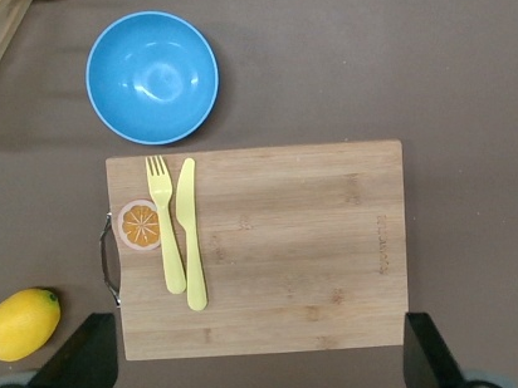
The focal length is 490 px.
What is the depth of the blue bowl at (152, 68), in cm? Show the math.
Actual size: about 13.5 cm
Edges: (152, 11), (152, 143)
Size in pixels = 143 - 11 = 132 px
Depth = focal length * actual size / size in pixels = 490 * 13.5 / 132 = 50.1 cm
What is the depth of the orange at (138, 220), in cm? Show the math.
Actual size: about 5.6 cm
Edges: (138, 200), (138, 249)
Size in pixels = 249 - 200 = 49 px
Depth = focal length * actual size / size in pixels = 490 * 5.6 / 49 = 56.0 cm
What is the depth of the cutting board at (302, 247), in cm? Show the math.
Actual size: about 32.2 cm
Edges: (120, 259), (405, 241)
Size in pixels = sqrt((405 - 120)^2 + (259 - 241)^2) = 286 px
Depth = focal length * actual size / size in pixels = 490 * 32.2 / 286 = 55.2 cm
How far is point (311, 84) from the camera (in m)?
0.546
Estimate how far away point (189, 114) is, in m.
0.525
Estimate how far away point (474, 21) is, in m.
0.540
